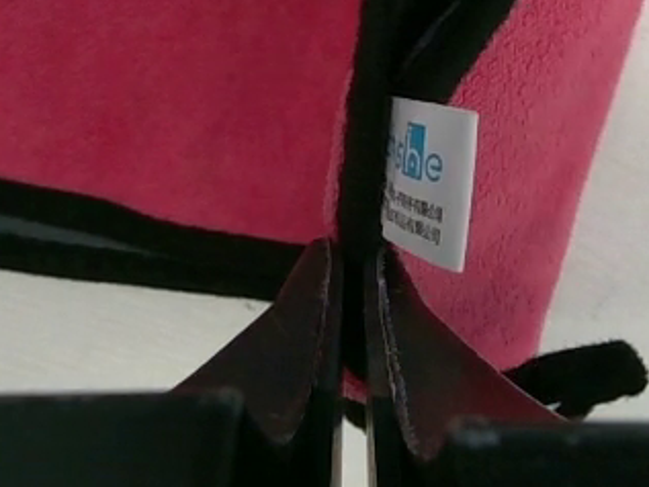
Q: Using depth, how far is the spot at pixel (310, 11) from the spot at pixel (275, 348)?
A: About 4.7 inches
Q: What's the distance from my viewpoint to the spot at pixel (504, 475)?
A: About 1.3 inches
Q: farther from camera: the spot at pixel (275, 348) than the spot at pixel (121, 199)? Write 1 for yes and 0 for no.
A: 0
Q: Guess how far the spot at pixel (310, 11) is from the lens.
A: About 7.6 inches
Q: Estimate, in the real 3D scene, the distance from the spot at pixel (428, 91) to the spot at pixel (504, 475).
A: About 3.9 inches
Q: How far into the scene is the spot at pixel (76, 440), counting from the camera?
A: About 1.4 inches
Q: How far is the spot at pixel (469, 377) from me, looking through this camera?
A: About 3.4 inches
